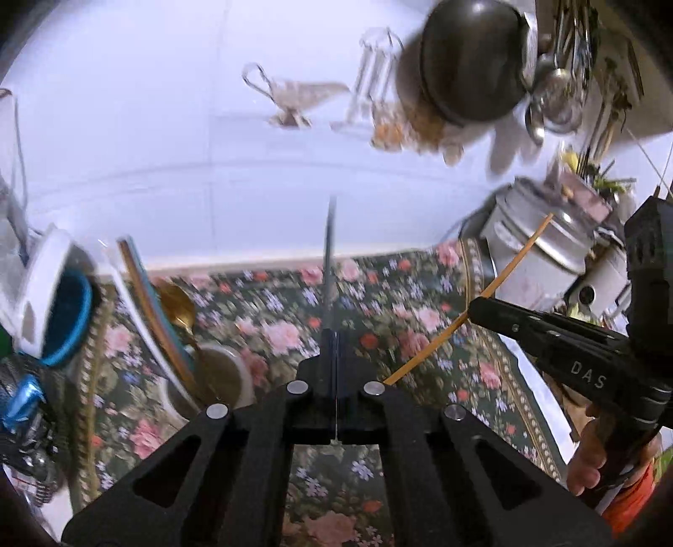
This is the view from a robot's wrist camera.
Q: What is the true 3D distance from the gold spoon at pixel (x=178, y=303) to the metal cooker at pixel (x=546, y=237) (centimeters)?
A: 53.5cm or so.
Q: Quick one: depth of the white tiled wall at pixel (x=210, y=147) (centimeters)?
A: Looks like 26.5cm.
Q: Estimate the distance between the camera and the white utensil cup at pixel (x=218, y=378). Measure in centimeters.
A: Maybe 22.7cm.
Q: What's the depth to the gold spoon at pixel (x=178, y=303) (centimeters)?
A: Estimated at 20.2cm.
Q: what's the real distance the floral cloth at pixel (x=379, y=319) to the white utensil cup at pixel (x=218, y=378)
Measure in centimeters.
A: Roughly 27.5cm in a straight line.
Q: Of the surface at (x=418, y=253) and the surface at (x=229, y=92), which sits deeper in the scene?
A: That would be the surface at (x=418, y=253).
